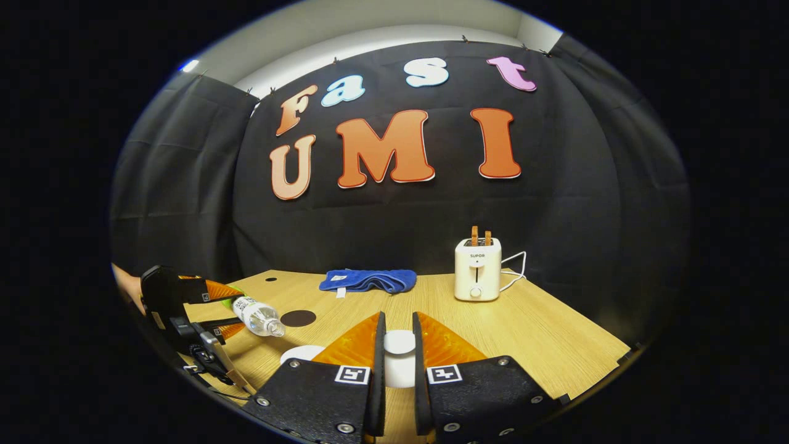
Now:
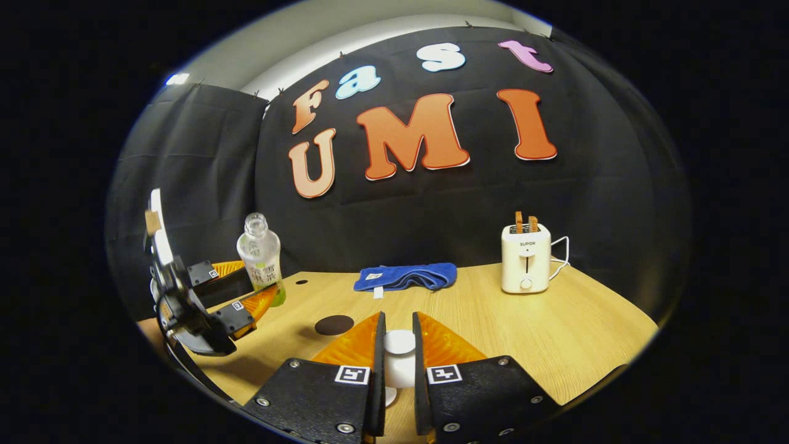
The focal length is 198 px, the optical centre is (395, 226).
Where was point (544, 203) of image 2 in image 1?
[503, 219]
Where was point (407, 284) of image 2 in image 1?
[368, 287]
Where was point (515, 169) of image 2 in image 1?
[477, 186]
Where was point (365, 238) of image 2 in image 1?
[332, 242]
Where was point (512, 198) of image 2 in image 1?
[472, 212]
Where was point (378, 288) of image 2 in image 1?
[341, 289]
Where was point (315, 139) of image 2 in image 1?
[296, 144]
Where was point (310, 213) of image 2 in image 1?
[284, 214]
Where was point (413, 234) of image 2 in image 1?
[376, 241]
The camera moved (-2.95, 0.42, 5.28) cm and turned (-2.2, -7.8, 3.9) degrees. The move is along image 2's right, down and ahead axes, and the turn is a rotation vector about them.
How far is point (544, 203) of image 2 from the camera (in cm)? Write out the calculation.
In image 1: (503, 219)
Lens distortion: too large to triangulate
Depth ≈ 50.0 cm
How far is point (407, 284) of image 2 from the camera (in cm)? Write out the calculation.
In image 1: (368, 287)
Lens distortion: too large to triangulate
Depth ≈ 59.7 cm
